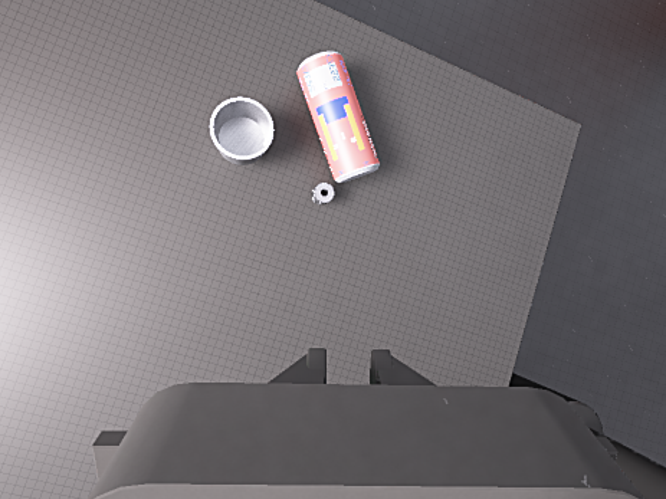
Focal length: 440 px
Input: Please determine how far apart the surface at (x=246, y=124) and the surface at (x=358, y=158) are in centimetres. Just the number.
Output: 13
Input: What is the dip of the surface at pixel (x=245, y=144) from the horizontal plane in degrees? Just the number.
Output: 0
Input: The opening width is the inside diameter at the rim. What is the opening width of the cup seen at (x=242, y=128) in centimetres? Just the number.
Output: 6
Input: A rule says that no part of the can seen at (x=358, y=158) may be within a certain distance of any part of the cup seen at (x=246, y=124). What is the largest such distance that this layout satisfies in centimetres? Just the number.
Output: 5
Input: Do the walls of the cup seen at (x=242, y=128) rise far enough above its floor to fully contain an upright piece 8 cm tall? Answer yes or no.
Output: No.
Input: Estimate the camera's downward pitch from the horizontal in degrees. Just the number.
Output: 78
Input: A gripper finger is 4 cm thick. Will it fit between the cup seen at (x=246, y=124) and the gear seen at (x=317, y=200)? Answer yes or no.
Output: Yes.
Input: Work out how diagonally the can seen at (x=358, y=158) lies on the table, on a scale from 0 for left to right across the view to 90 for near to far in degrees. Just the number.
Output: 70
